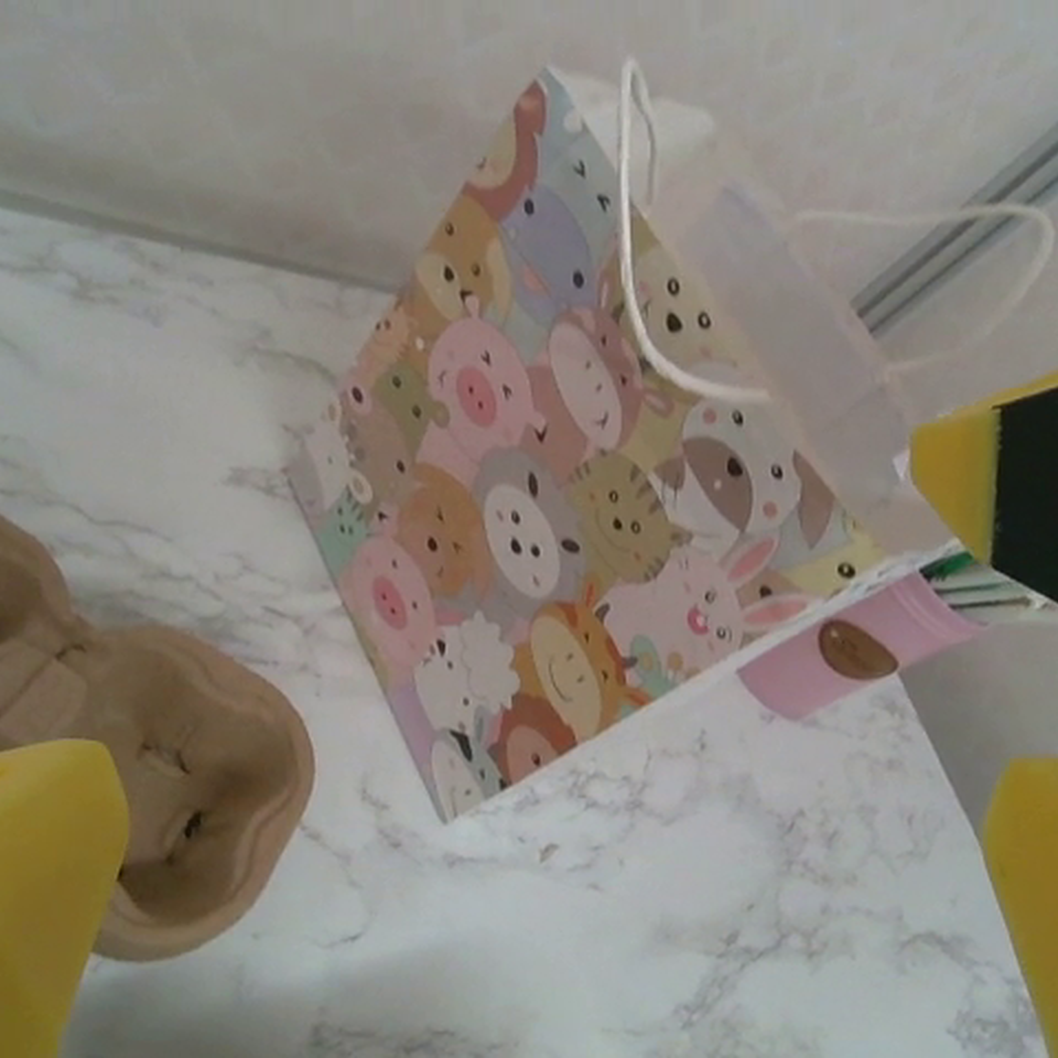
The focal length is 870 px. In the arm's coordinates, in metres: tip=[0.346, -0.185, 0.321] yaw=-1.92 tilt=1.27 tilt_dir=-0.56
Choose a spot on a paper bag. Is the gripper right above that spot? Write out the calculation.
Paper bag: pixel (552, 552)
Going straight down, the gripper lands: below the picture
Error right in the picture: about 0.100 m
Error up in the picture: about 0.177 m
Picture right, in the arm's axes = (cos(yaw), sin(yaw)) = (cos(-1.92), sin(-1.92)) = (-0.342, -0.940)
Picture up, in the arm's axes = (-sin(yaw), cos(yaw)) = (0.940, -0.342)
Move = error right * picture right + error up * picture up = 0.100 * (-0.342, -0.940) + 0.177 * (0.940, -0.342) = (0.132, -0.155) m
Target = tip + move = (0.346, -0.185) + (0.132, -0.155) = (0.478, -0.340) m
Length of the move = sqrt(0.132^2 + (-0.155)^2) = 0.204 m
Lined up (within 0.02 m)? 0.204 >= 0.02, so no
